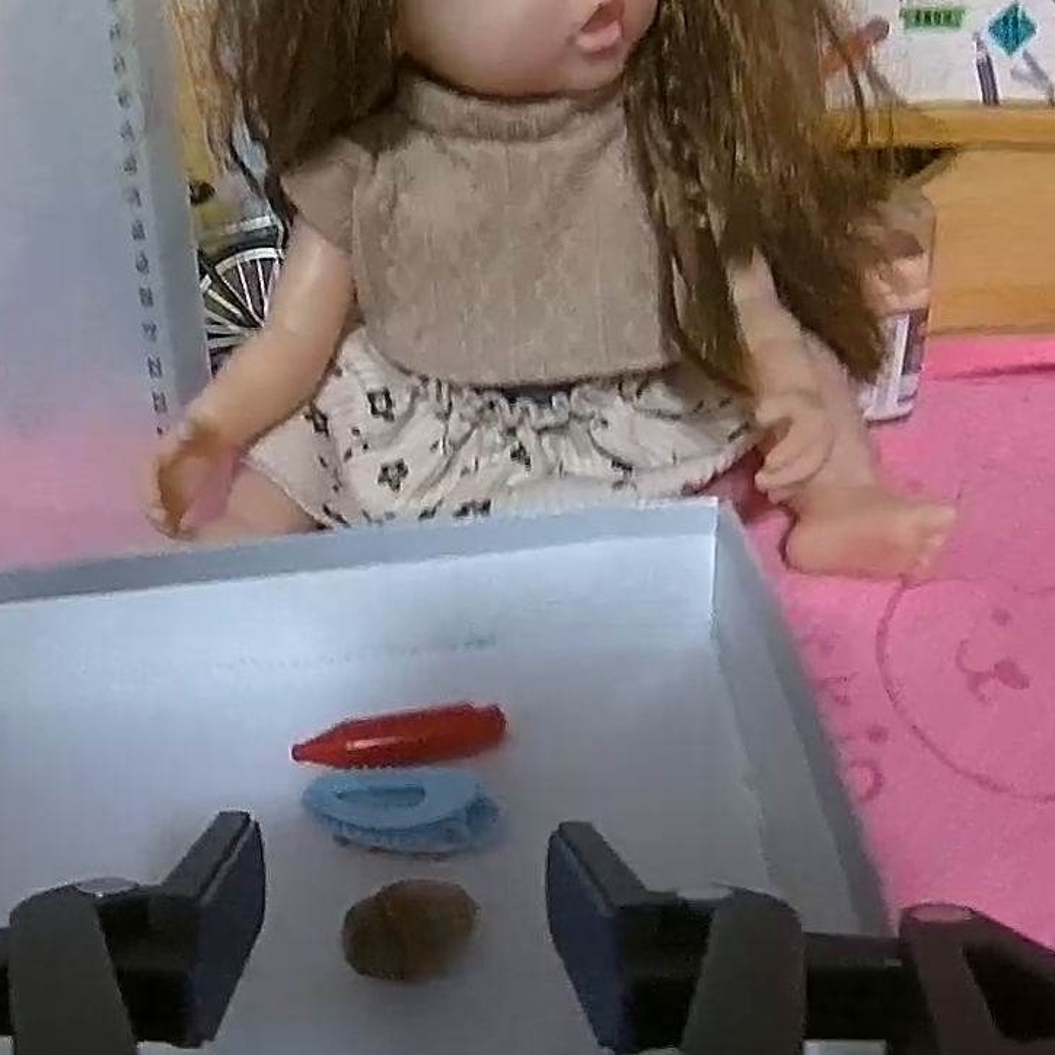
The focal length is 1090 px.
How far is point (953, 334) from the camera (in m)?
0.35
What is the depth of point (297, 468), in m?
0.30
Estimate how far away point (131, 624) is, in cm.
25.6
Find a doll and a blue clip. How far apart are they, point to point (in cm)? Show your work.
Doll: at (529, 54), depth ≈ 23.2 cm
Blue clip: at (399, 810), depth ≈ 20.6 cm
Difference in the image plane ≈ 16.9 cm
Depth difference = 23.2 − 20.6 = 2.6 cm
Distance = √(difference in the image plane² + depth difference²) = √(16.9² + 2.6²) = 17.1 cm
